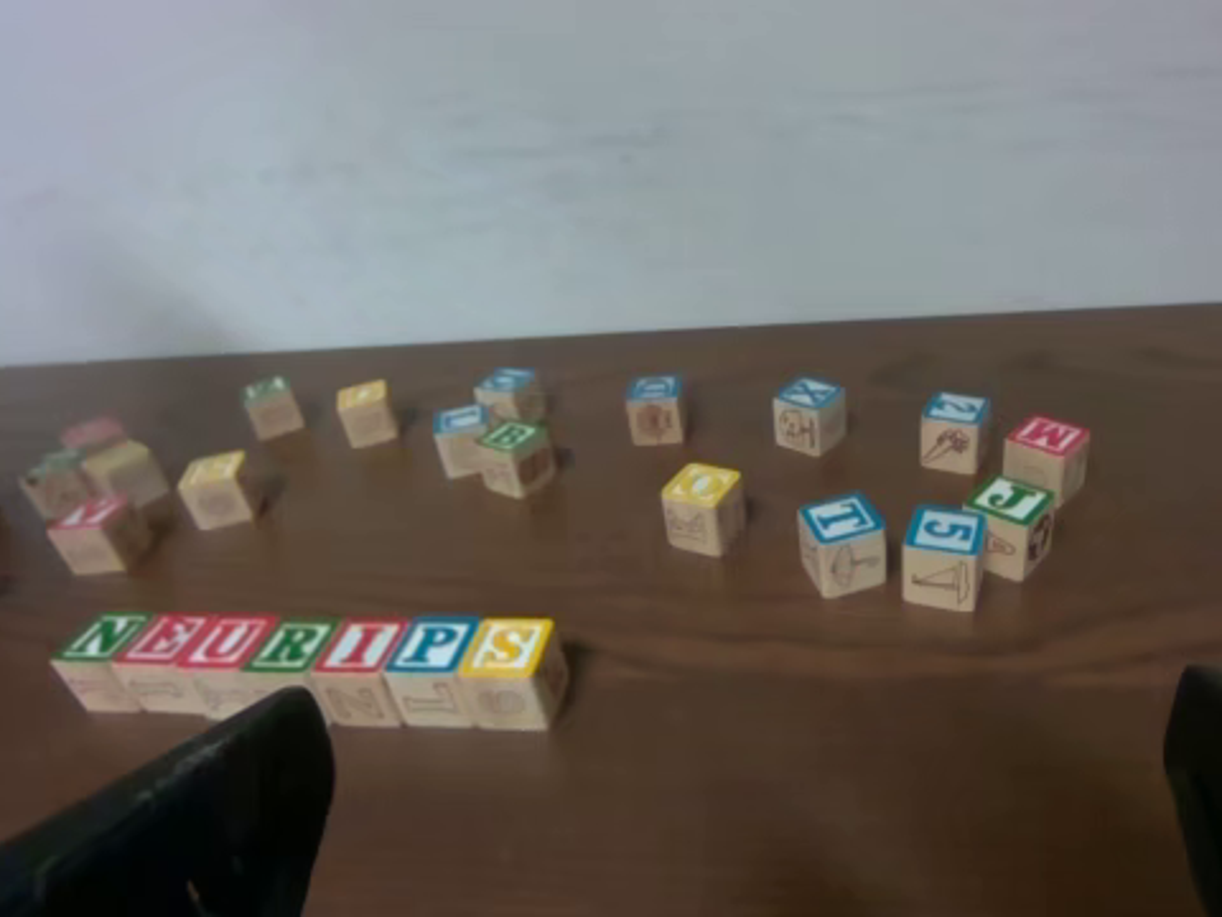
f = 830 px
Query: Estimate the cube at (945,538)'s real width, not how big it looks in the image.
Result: 1.2 in.
